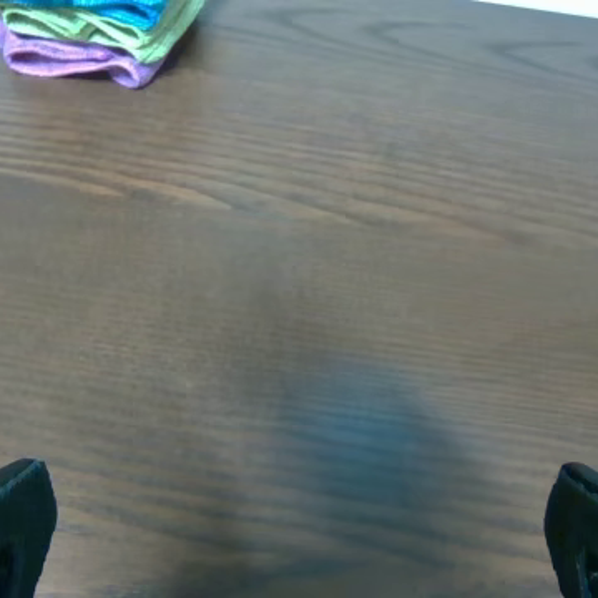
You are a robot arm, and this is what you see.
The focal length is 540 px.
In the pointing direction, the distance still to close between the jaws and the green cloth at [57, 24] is 31 centimeters.
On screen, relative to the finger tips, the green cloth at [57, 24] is higher.
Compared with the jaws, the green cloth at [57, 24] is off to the left.
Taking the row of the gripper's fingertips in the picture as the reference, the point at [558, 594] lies below it.
